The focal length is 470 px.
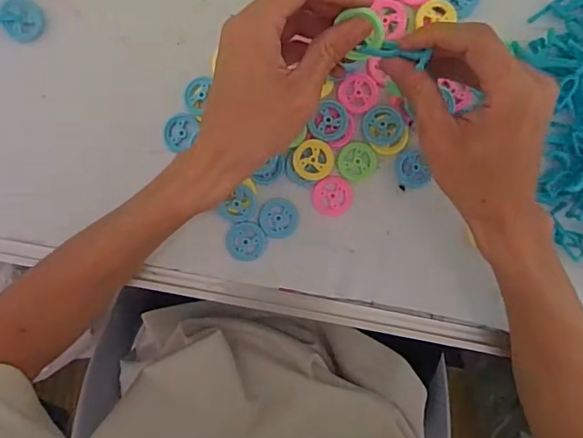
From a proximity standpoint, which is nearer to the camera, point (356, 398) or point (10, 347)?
point (10, 347)

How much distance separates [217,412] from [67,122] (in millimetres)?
281

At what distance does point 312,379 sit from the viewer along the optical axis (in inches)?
17.88

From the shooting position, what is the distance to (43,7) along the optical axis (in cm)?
34.0

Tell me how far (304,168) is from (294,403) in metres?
0.229

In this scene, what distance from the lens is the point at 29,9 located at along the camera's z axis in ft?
1.107

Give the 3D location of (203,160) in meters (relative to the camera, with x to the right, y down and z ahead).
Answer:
(-0.051, -0.034, 0.268)

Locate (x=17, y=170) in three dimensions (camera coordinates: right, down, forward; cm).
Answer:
(-21.5, -3.8, 35.9)

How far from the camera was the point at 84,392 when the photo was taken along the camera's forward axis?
0.503 m

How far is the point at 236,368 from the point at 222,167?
0.817ft

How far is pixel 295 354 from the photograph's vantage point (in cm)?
46.4

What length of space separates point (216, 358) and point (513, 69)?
334mm

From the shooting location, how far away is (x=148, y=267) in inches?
14.19

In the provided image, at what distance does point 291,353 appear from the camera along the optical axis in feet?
1.522

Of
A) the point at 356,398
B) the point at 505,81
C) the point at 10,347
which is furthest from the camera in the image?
the point at 356,398

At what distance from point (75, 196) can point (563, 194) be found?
388mm

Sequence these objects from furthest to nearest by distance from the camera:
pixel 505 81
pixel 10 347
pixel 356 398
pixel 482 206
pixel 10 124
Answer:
pixel 356 398, pixel 10 124, pixel 10 347, pixel 482 206, pixel 505 81

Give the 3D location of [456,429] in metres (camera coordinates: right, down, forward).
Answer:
(0.286, 0.365, 0.832)

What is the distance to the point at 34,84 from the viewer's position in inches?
13.80

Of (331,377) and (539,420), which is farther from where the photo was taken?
(331,377)

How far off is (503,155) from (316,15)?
0.436 ft

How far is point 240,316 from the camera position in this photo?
0.471m

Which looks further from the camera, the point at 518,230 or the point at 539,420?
the point at 539,420
